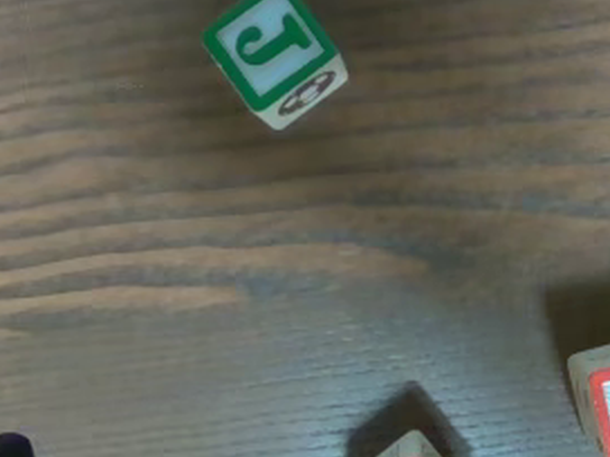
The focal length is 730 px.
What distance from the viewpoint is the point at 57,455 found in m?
0.247

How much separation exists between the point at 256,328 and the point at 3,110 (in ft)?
0.366

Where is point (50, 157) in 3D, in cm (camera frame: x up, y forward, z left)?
(2.3, 25.0, 8.3)

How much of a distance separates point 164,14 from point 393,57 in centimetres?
7.7

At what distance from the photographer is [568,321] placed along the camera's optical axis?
0.223 metres

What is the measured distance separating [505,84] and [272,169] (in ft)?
0.262

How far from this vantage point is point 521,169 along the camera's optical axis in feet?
0.741

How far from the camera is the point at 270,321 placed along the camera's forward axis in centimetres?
23.7

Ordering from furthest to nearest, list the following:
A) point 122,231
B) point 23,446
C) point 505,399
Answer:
1. point 122,231
2. point 505,399
3. point 23,446

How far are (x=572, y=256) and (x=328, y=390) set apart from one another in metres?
0.089

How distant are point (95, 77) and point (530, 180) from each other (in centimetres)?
14.6

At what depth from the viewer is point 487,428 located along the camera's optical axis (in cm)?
22.6

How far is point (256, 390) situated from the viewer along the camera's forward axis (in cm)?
23.7

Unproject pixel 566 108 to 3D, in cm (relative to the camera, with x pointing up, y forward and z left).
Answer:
(3.8, 22.4, -8.3)

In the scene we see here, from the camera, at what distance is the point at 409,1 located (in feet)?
0.763

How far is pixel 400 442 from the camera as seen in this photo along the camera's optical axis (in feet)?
0.718

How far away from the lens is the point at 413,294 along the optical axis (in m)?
0.230

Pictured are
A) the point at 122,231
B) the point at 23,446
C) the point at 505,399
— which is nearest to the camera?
the point at 23,446

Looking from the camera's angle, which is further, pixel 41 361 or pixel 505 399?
pixel 41 361

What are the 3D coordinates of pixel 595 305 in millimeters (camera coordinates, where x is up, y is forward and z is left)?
(-24, 221, -92)

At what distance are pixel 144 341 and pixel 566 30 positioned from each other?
16.9 cm

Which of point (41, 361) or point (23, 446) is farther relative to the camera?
point (41, 361)
